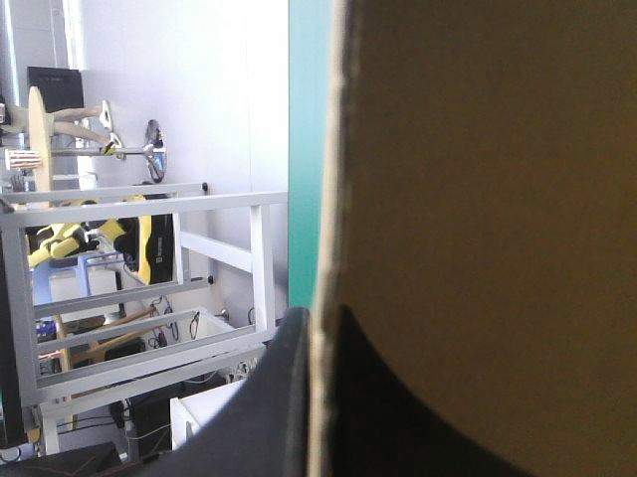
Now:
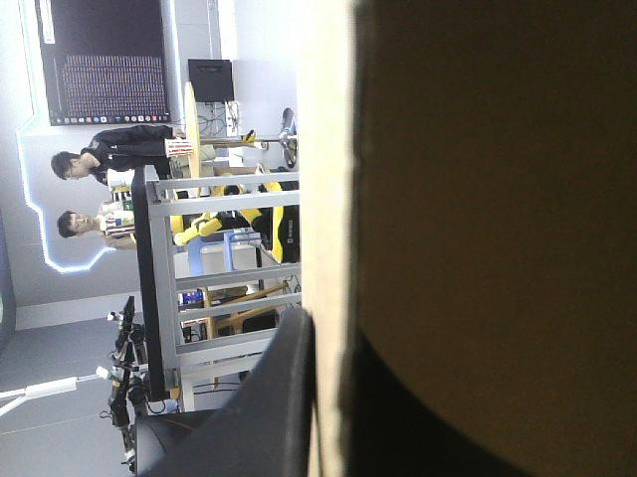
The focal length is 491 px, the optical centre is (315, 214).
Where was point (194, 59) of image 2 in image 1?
[35, 66]
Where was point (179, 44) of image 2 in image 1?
[16, 50]
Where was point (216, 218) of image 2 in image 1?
[72, 237]
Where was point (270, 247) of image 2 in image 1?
[136, 268]
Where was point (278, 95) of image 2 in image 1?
[139, 108]
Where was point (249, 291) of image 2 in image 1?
[107, 321]
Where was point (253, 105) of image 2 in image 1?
[108, 118]
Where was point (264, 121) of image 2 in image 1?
[123, 135]
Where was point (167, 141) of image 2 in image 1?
[8, 152]
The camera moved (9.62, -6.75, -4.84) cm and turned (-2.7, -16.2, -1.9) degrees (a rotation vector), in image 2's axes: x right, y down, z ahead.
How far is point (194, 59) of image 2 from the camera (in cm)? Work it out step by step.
Match in image 1: (35, 66)
Lens distortion: small
With the camera's turn undone = (35, 66) rotated by (2.7, 16.2, 1.9) degrees = (199, 51)
Parallax in y = 51 - 59 = -8 px, too small to triangulate
Estimated depth ≈ 589.4 cm
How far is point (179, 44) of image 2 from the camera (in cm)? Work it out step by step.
Match in image 1: (16, 50)
Lens distortion: small
With the camera's turn undone = (16, 50) rotated by (2.7, 16.2, 1.9) degrees = (184, 38)
Parallax in y = 38 - 44 = -6 px, too small to triangulate
Estimated depth ≈ 585.1 cm
